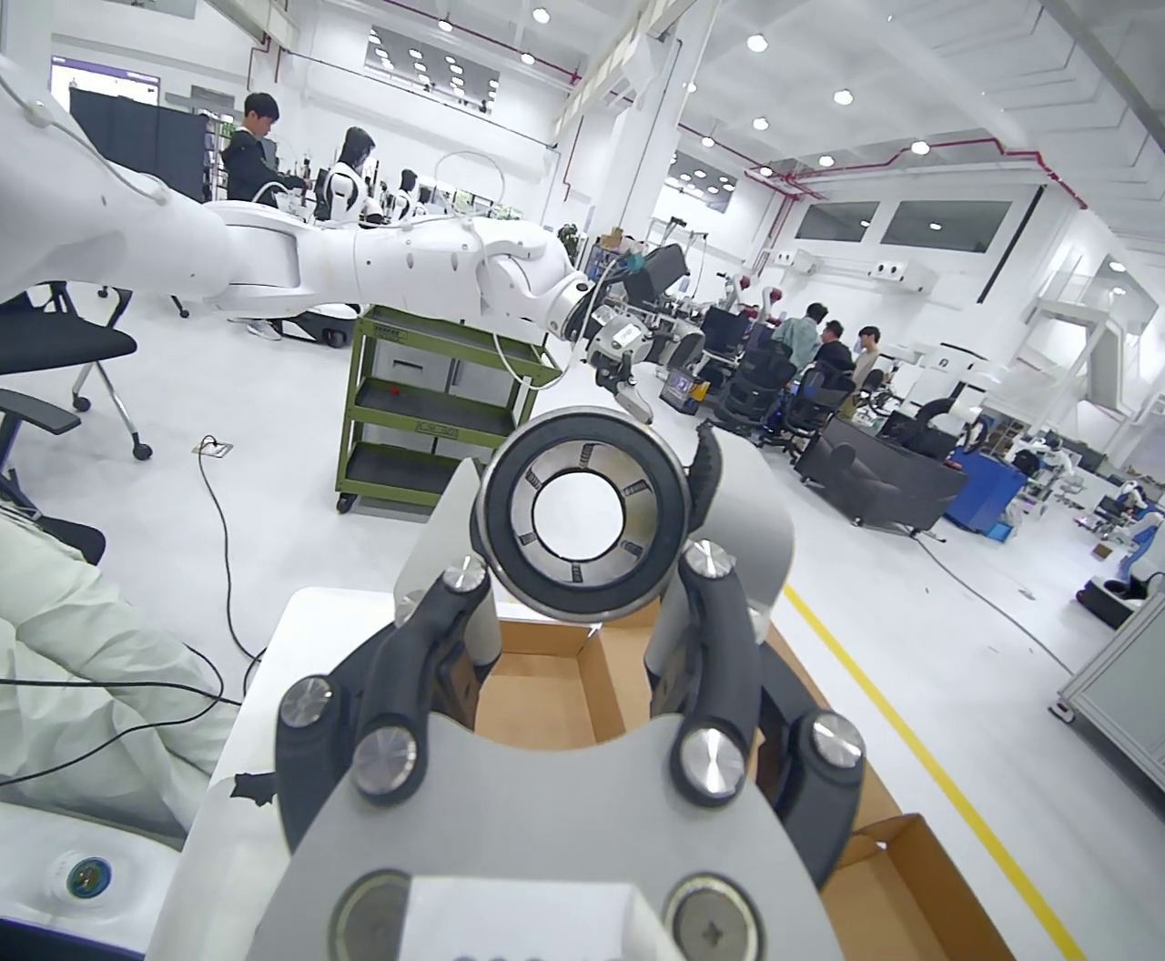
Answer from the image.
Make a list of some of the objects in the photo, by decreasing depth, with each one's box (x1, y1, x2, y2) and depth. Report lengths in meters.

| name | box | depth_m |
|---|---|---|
| black computer monitor | [702, 307, 750, 355] | 4.281 |
| black office chair | [715, 340, 796, 436] | 3.656 |
| black office chair | [757, 365, 856, 464] | 3.575 |
| black office chair | [853, 369, 886, 409] | 3.336 |
| green tool cart | [336, 307, 561, 513] | 1.788 |
| black computer monitor | [623, 244, 689, 308] | 0.424 |
| brown cardboard box | [477, 607, 1014, 961] | 0.313 |

